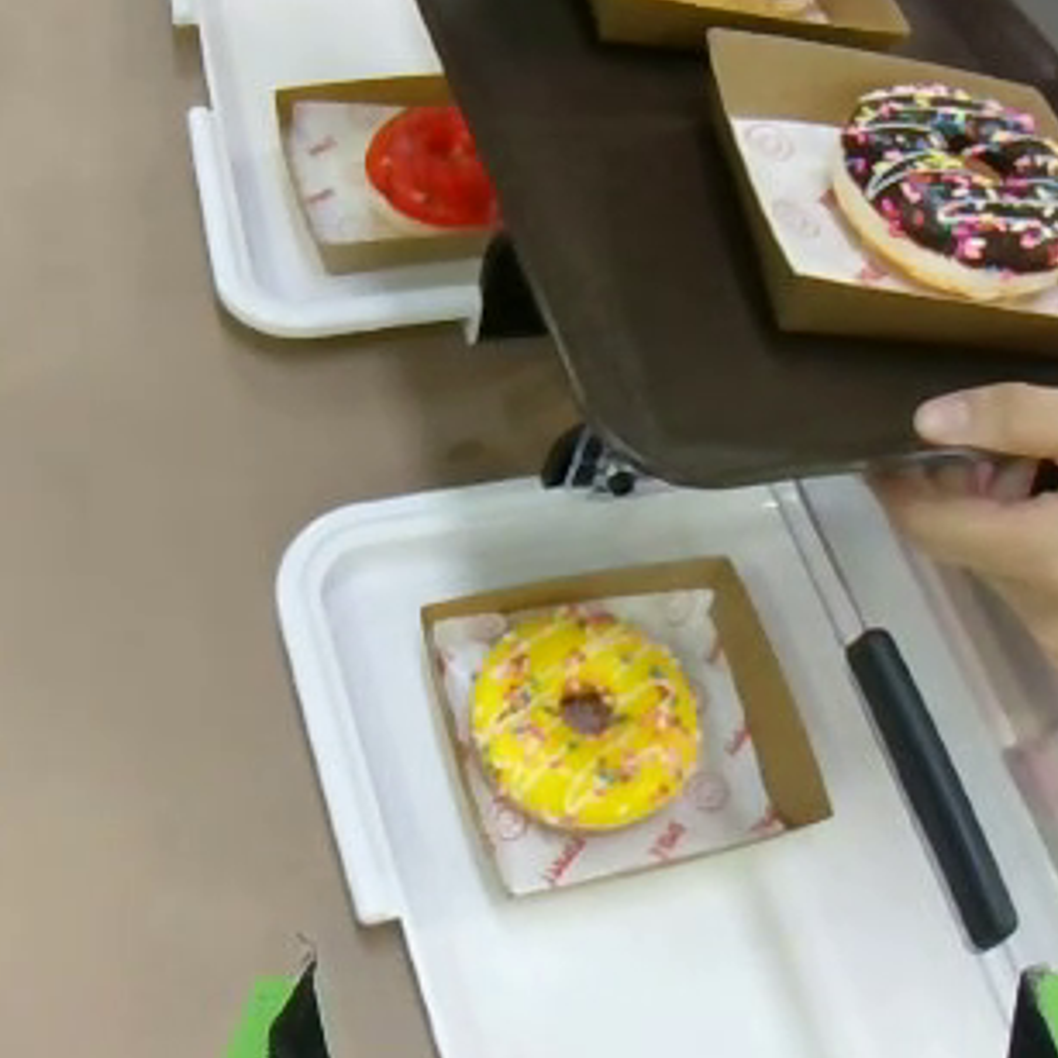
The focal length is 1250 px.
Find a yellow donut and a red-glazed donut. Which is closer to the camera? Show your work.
Yellow donut: pixel (584, 708), depth ≈ 49.9 cm
Red-glazed donut: pixel (422, 163), depth ≈ 62.7 cm
Compare the depths: 49.9 < 62.7
Closer to the camera: yellow donut
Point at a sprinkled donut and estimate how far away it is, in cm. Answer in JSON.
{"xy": [952, 180], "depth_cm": 38.5}
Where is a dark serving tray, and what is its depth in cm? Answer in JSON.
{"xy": [615, 174], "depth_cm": 39.6}
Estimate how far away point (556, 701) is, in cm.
49.6
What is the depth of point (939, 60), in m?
0.48
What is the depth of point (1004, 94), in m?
0.43
